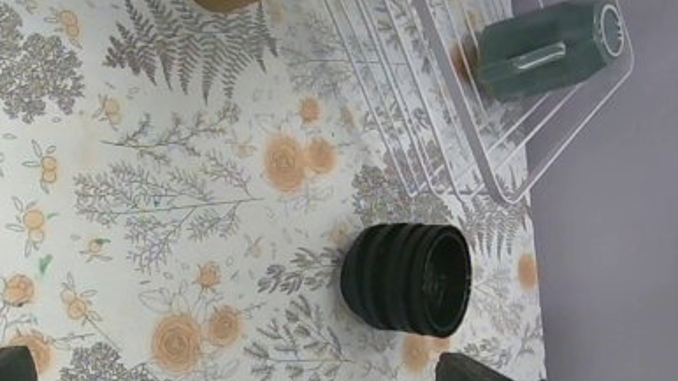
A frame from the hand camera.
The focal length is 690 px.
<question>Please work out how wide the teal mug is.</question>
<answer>75mm</answer>
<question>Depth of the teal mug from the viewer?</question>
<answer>Its depth is about 626mm.</answer>
